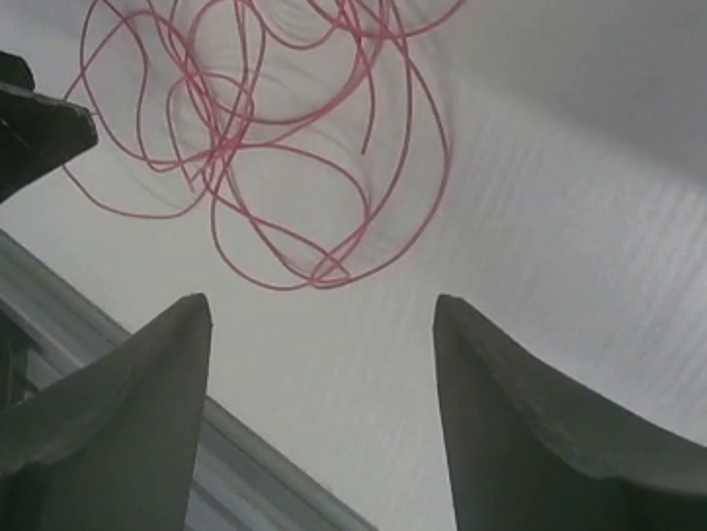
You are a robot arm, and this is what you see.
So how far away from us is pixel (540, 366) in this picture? around 10.3 centimeters
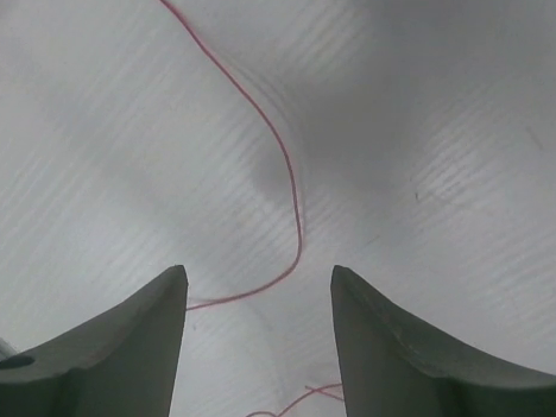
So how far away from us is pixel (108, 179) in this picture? around 20.5 centimeters
